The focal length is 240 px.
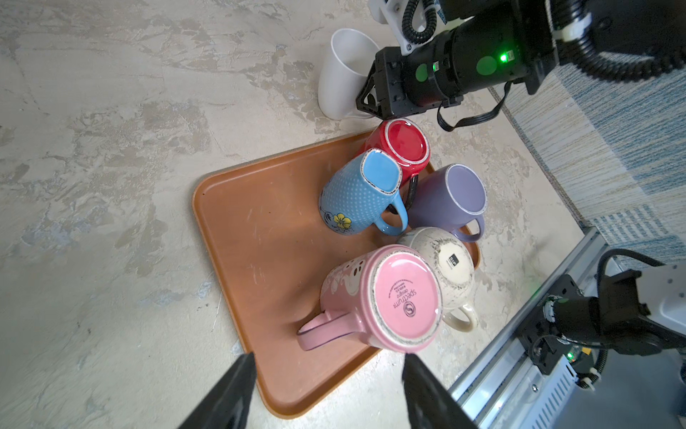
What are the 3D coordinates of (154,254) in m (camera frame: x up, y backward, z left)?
(-0.048, -0.261, 0.189)

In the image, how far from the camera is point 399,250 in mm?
222

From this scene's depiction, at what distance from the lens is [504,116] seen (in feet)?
1.99

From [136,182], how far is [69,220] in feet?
0.22

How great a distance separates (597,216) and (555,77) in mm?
321

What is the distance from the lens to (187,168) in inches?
11.94

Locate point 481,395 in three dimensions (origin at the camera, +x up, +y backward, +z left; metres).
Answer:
(-0.246, -0.334, -0.213)

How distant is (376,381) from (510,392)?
0.722 feet

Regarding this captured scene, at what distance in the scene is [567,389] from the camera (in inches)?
15.01

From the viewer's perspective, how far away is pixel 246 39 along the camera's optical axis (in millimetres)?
407

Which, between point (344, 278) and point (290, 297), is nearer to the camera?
point (344, 278)

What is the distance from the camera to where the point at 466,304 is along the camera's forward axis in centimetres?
28.8

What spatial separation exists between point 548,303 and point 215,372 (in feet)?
1.71

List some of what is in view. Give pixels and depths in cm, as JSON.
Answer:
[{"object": "orange tray", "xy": [237, 223], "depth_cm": 29.7}, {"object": "table", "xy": [93, 148], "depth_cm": 27.6}]

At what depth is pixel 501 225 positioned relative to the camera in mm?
465

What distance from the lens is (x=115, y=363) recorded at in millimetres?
223

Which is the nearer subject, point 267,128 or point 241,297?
point 241,297

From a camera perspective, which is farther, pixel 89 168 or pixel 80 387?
pixel 89 168
